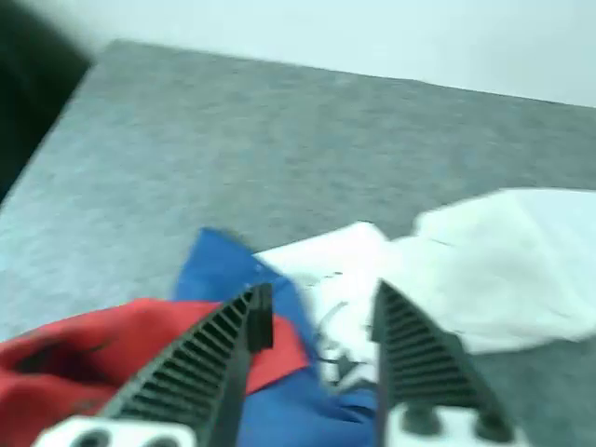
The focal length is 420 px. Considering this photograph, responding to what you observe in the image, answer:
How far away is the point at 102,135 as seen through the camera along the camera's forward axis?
0.464 metres

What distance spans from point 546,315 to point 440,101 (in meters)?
0.224

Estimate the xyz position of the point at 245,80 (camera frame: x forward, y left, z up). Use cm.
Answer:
(47.1, 5.7, 16.1)

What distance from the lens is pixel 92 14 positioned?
0.506 m

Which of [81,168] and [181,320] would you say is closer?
[181,320]

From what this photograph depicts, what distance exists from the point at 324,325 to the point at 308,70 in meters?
0.282

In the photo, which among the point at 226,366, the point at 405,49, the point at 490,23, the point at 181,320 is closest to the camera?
the point at 226,366

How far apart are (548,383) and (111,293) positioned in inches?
14.49

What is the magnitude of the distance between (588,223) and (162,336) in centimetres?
35.4

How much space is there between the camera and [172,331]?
0.280 meters

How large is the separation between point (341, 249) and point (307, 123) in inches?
5.69

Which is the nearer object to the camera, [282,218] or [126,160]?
[282,218]

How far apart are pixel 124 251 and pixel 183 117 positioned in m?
0.160

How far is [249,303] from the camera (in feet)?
0.392

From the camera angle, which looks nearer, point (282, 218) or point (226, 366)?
point (226, 366)

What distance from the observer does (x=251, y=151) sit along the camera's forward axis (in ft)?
1.415

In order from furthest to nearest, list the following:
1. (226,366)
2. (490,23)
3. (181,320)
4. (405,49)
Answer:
(405,49) → (490,23) → (181,320) → (226,366)

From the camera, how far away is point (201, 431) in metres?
0.078

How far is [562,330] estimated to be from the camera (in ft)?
1.069

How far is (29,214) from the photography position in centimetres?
43.2

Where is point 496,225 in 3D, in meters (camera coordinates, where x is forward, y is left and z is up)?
(0.368, -0.175, -0.001)

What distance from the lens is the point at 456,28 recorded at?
380mm

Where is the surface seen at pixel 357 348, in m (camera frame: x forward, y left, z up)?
(0.336, -0.049, -0.099)
